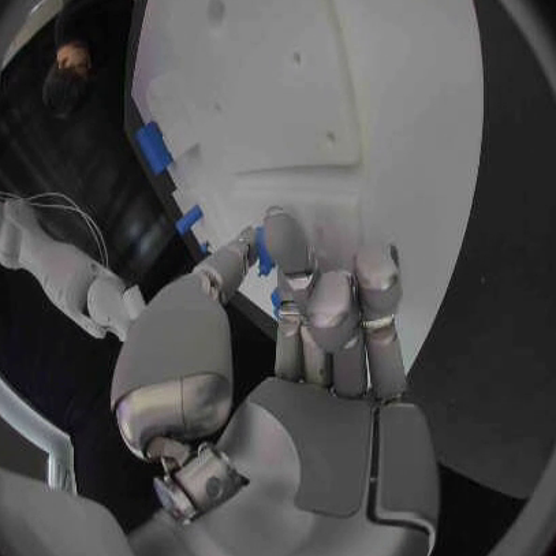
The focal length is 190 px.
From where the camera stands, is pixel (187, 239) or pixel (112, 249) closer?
Pixel (187, 239)

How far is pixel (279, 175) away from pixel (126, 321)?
Roughly 330 mm

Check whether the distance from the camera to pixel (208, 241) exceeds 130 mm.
Yes

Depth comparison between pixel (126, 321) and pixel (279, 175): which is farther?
Pixel (126, 321)

